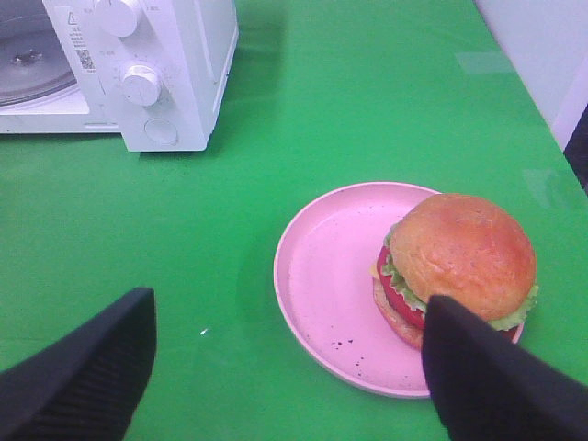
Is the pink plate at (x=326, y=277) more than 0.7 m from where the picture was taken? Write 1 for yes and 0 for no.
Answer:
0
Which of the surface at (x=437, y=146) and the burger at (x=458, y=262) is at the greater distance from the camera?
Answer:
surface at (x=437, y=146)
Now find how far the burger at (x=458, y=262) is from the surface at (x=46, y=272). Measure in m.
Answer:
0.371
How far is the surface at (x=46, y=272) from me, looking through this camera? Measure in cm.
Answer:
44.1
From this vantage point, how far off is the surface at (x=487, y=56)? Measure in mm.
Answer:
654
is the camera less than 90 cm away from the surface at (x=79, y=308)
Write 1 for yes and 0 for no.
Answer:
1
